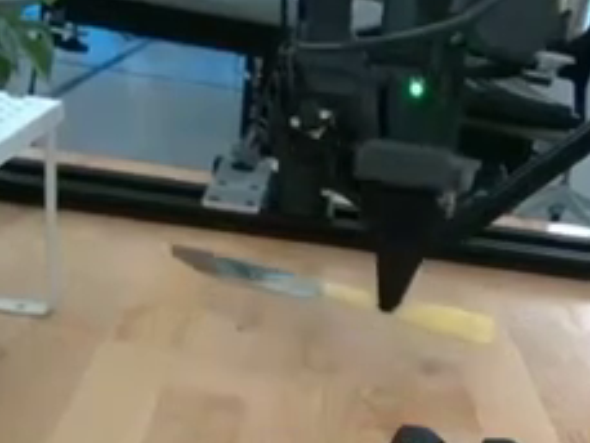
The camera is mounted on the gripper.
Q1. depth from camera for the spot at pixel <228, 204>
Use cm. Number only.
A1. 76.8

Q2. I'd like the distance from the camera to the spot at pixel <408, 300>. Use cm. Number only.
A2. 65.9

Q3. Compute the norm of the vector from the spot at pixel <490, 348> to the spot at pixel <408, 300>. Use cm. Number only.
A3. 9.0

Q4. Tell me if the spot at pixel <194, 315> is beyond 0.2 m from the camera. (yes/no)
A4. yes

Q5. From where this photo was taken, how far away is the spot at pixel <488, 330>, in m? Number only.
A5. 0.622

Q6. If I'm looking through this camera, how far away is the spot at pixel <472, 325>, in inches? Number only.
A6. 24.8

